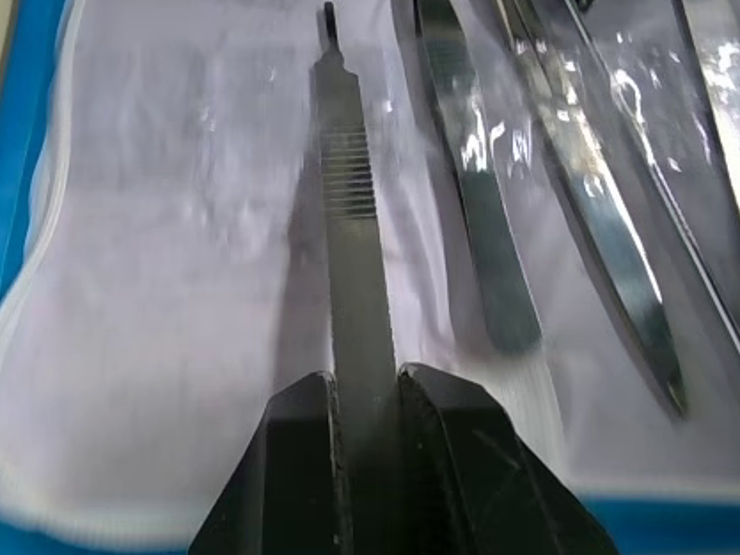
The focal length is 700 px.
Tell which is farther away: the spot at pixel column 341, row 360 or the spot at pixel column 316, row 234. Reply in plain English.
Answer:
The spot at pixel column 316, row 234 is the farther one.
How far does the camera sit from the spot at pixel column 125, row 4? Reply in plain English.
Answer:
It's roughly 148 mm from the lens.
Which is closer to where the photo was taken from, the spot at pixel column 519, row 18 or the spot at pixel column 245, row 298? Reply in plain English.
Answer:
I'd say the spot at pixel column 245, row 298.
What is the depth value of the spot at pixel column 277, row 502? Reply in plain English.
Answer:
67 mm from the camera.
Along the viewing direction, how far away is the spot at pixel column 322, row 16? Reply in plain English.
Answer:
It's 152 mm away.
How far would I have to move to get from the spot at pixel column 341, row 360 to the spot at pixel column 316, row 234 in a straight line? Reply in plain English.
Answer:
That's roughly 33 mm.
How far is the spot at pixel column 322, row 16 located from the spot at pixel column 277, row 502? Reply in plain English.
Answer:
I'd say 115 mm.
